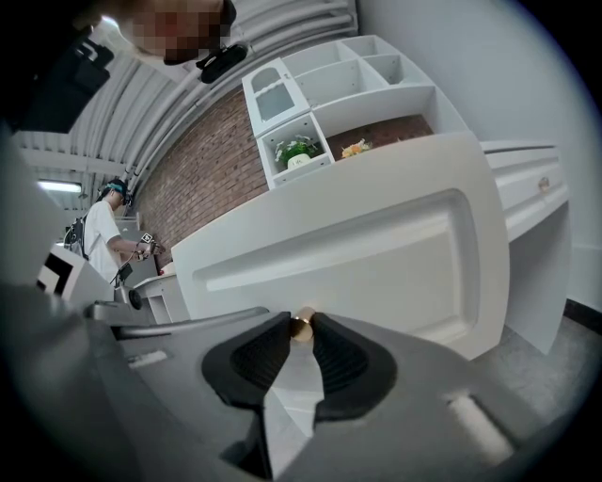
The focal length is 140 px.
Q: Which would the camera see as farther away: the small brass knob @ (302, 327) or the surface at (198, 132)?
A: the surface at (198, 132)
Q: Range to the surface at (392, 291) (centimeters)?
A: about 9.6 cm
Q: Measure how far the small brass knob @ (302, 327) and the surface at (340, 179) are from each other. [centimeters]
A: about 11.3 cm
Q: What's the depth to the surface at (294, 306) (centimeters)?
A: about 11.5 cm
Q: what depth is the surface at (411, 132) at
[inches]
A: about 25.5 in
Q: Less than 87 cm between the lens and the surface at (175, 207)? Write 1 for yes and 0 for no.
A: 0
